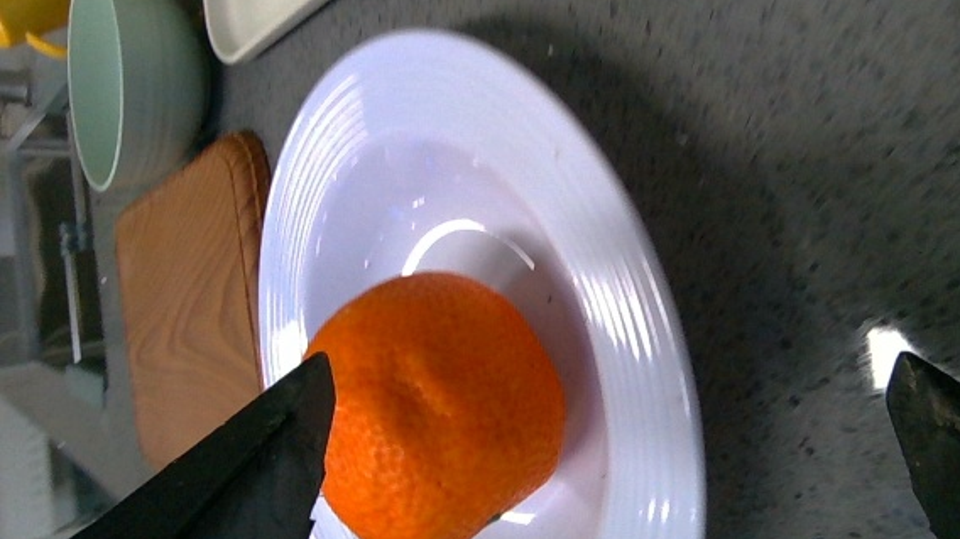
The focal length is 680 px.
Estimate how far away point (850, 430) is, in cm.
14.6
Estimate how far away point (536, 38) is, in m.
0.207
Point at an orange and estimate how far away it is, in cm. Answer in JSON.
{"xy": [448, 409], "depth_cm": 16.5}
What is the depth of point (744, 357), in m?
0.163
